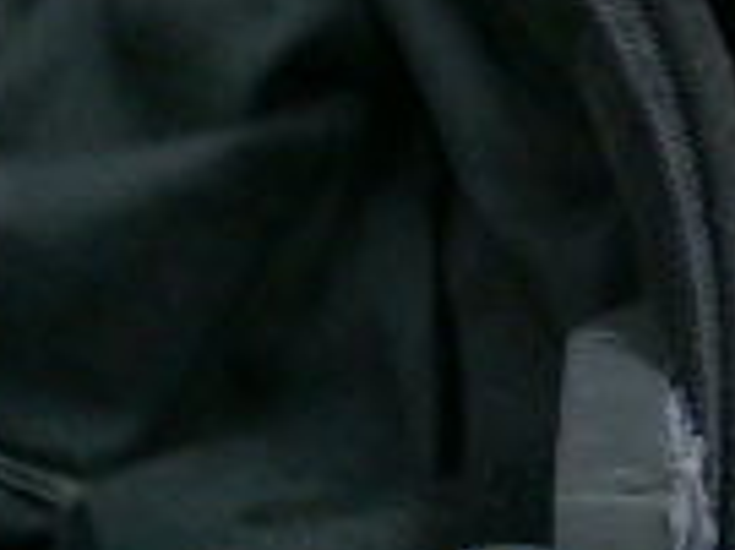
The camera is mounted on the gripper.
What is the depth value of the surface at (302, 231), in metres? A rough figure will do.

Maybe 0.17 m.

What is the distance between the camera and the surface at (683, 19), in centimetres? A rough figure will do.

I'd say 9 cm.

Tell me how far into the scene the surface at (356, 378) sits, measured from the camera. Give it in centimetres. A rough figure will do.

16 cm from the camera.

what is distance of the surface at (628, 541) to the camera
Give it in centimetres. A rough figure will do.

About 8 cm from the camera.

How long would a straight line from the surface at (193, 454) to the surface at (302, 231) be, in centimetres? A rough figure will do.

Roughly 3 cm.

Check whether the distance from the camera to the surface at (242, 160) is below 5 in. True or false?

False

